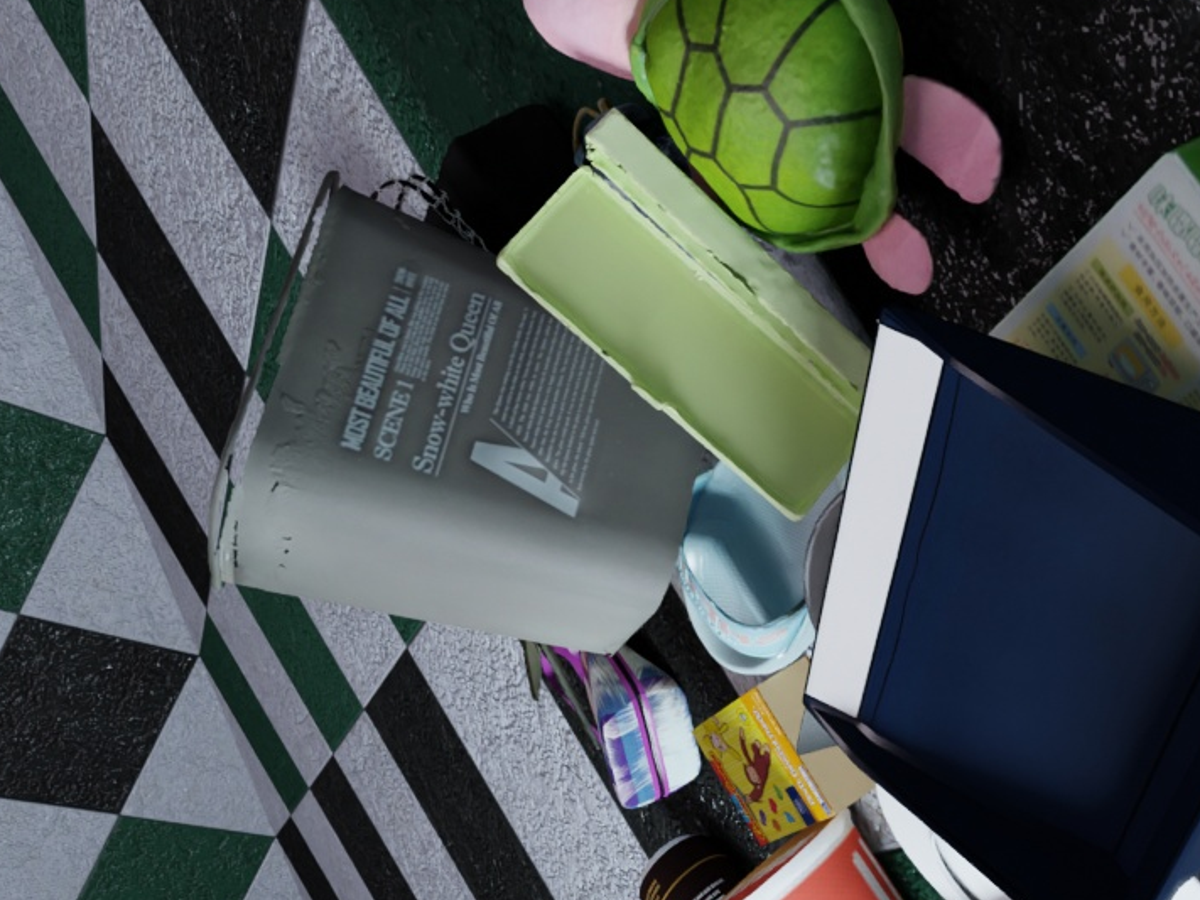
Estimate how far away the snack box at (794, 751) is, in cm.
97.5
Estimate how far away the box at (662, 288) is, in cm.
69.3
